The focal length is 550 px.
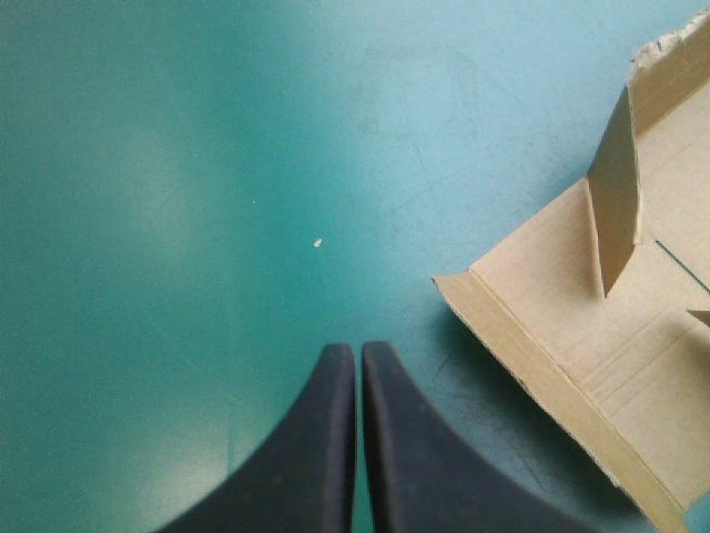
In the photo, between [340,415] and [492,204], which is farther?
[492,204]

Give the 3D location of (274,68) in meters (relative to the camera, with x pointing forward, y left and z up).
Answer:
(0.434, 0.060, 0.135)

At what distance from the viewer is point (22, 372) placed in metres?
0.388

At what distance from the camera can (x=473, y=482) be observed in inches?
2.66

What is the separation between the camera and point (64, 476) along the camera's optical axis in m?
0.364

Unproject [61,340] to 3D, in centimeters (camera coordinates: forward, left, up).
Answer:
(39.1, 20.4, -7.2)

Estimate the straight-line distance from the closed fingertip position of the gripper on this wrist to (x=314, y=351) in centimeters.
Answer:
25.1

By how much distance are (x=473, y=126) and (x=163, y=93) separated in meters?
0.244

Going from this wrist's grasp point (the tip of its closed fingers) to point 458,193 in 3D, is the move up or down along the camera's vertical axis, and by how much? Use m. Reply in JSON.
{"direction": "up", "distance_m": 0.063}

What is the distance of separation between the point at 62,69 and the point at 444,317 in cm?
37.0

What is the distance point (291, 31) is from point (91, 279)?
24.4 centimetres

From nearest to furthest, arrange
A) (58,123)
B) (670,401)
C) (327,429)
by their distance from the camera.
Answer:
(327,429) < (670,401) < (58,123)

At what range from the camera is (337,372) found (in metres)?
0.100

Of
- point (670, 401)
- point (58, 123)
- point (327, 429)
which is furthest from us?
point (58, 123)

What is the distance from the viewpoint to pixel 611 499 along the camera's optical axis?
1.052 feet

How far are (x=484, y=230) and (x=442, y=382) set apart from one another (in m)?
0.106

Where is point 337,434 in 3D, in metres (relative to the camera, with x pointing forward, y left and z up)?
(0.081, 0.002, -0.029)

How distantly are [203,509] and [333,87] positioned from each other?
0.389 metres

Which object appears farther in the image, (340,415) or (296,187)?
(296,187)

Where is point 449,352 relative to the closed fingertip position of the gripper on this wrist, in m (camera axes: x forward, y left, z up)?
(0.235, -0.063, -0.042)

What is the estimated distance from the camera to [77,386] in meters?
0.380

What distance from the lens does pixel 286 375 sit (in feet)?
1.194

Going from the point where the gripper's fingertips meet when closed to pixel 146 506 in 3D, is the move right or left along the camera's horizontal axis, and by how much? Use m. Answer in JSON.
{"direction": "left", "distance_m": 0.131}

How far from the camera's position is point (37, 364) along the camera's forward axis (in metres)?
0.388

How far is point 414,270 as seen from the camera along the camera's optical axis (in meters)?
0.374

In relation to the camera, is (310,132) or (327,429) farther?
(310,132)

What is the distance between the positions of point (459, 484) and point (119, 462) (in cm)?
35.7
